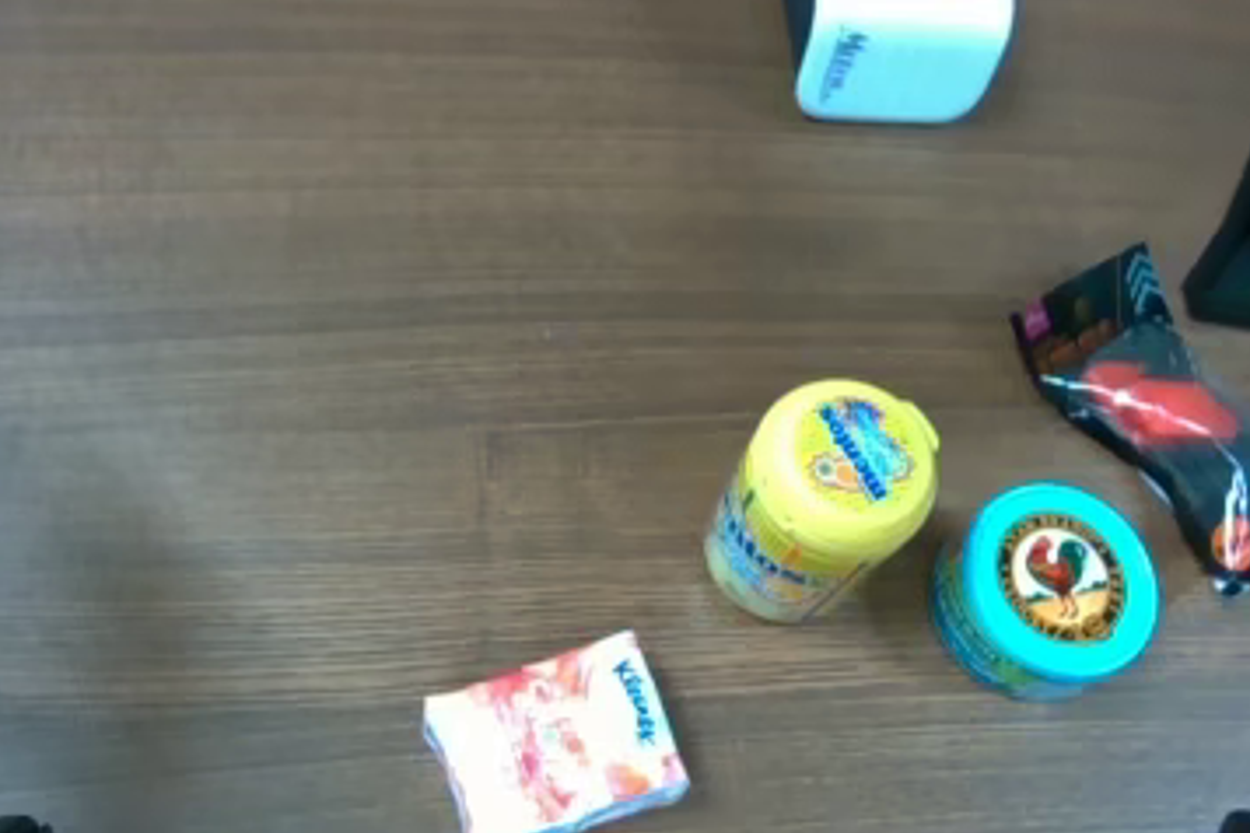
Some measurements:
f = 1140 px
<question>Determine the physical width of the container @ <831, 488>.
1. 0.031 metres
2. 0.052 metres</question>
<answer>2</answer>
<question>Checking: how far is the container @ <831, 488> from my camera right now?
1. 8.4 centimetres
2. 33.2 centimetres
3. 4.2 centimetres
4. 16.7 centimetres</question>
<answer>2</answer>
